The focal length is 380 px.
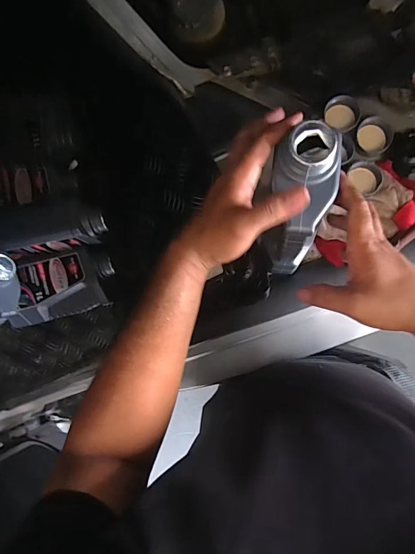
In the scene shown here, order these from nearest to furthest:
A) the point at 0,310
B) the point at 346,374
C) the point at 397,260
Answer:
the point at 397,260 < the point at 346,374 < the point at 0,310

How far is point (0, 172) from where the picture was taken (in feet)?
2.45

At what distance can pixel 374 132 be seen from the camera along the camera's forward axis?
569mm

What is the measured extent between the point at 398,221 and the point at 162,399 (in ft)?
1.29

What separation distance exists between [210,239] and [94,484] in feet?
0.76

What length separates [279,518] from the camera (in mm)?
213

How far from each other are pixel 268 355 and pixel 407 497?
1.204ft

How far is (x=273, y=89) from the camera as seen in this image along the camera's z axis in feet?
1.91

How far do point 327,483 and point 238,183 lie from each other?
0.26 meters

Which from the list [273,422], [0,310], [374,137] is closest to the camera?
[273,422]

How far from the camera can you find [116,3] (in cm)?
60.7

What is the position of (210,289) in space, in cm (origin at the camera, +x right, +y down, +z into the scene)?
(0.6, 2.1, 56.7)

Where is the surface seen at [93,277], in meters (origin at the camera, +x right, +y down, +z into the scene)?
(-0.206, 0.005, 0.701)

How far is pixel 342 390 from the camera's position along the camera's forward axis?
34.6 cm

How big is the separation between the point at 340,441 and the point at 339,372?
116 mm

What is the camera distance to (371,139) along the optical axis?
0.57 meters

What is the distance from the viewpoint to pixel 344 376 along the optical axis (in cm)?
38.3

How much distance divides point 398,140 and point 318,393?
410 mm

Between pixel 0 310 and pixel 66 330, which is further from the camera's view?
pixel 66 330

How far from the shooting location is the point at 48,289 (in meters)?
0.71

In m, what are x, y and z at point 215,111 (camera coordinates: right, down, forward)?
(0.013, -0.241, 0.589)

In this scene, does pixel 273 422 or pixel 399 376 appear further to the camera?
pixel 399 376

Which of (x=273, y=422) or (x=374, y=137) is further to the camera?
(x=374, y=137)
